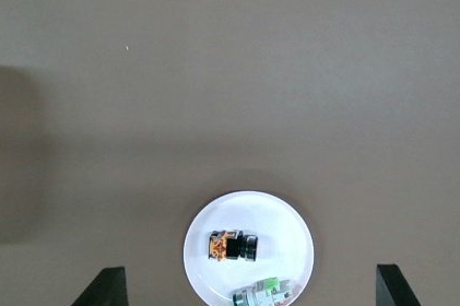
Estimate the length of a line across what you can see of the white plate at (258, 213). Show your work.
Real size ≈ 18.3 cm
Opposite edges: (204, 300), (294, 209)
Size in pixels = √((294 − 204)² + (300 − 209)²) = 128 px
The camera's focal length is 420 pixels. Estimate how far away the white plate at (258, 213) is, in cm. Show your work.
Distance from the camera = focal length × real size ÷ size in pixels = 420 × 18.3 ÷ 128 = 60.0 cm
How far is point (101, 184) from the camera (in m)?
0.61
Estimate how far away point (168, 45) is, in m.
0.60
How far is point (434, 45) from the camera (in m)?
0.60
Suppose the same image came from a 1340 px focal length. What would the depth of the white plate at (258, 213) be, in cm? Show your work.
Distance from the camera = focal length × real size ÷ size in pixels = 1340 × 18.3 ÷ 128 = 191.6 cm
